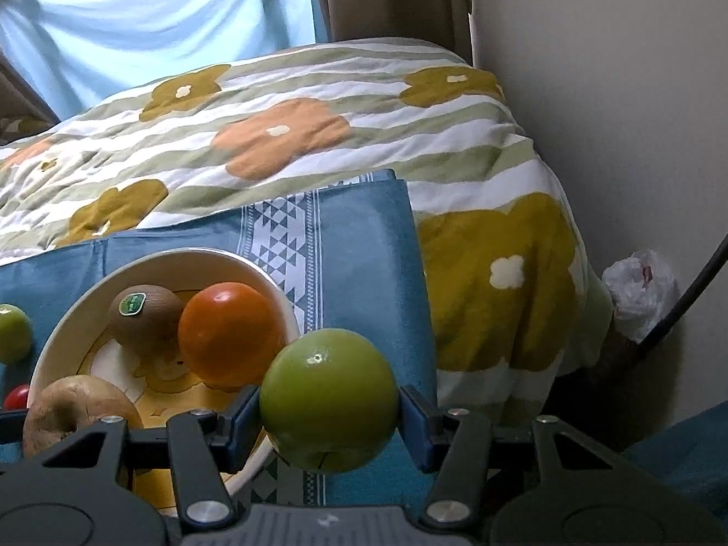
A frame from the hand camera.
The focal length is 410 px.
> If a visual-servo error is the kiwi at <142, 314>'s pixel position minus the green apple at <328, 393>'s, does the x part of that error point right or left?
left
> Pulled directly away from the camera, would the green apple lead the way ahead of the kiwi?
no
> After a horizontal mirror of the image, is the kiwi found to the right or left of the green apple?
right
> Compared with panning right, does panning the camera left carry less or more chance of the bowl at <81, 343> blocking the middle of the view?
more
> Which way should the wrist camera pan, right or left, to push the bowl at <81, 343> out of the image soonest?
right
